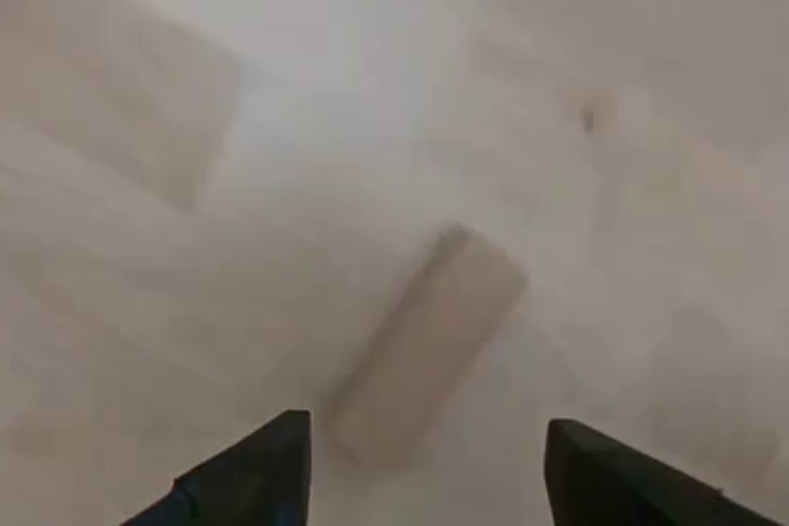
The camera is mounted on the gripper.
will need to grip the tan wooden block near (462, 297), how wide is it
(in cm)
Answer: 3.0cm
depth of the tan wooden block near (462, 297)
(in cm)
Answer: 20.8cm
